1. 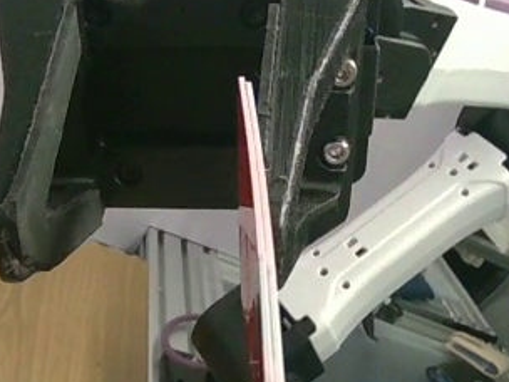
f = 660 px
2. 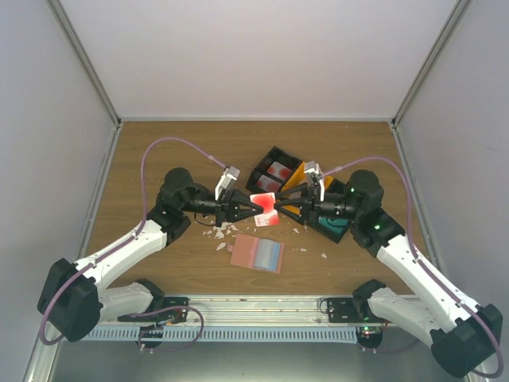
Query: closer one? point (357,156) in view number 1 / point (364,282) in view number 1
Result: Point (357,156) in view number 1.
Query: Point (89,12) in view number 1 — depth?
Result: 16.4 centimeters.
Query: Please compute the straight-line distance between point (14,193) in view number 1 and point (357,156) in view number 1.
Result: 10.9 centimeters.
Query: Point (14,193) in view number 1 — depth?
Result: 11.0 centimeters.
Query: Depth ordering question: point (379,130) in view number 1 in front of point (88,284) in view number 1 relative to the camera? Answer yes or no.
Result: No.
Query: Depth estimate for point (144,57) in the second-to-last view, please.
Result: 17.1 centimeters.
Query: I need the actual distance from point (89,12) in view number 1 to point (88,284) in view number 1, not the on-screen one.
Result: 49.9 centimeters.
